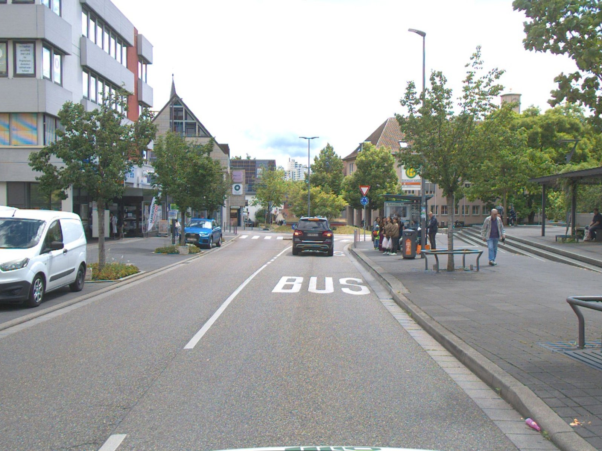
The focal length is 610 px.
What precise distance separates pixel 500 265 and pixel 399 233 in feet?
23.1

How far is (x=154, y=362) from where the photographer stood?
22.3 feet

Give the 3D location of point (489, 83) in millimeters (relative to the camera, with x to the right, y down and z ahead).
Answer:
(4969, -3570, 15991)

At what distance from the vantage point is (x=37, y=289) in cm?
1091

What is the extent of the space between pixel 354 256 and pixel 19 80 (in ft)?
63.7

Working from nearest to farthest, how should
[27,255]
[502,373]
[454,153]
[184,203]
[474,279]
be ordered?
1. [502,373]
2. [27,255]
3. [474,279]
4. [454,153]
5. [184,203]

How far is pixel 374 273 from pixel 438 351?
35.3 ft

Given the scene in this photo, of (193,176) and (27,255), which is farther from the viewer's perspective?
(193,176)

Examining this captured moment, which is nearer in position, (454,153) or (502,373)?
(502,373)

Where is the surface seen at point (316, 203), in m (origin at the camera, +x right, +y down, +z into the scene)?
(1.71, -2.35, 66.53)

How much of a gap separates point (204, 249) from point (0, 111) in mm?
12583

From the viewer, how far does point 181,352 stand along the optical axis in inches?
291

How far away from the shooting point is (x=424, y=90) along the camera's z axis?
54.5 ft

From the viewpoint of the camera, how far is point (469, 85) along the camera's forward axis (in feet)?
57.0

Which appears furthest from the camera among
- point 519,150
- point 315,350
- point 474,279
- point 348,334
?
point 519,150

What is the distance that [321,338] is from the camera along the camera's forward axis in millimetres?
8149

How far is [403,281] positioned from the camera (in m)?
14.5

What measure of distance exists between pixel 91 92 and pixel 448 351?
3639 centimetres

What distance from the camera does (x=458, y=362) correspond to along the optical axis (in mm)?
6970

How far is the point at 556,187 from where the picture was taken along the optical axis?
84.9 ft

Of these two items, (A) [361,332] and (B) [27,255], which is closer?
(A) [361,332]

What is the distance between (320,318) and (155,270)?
461 inches

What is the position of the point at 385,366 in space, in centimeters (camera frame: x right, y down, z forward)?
(91, 146, 661)
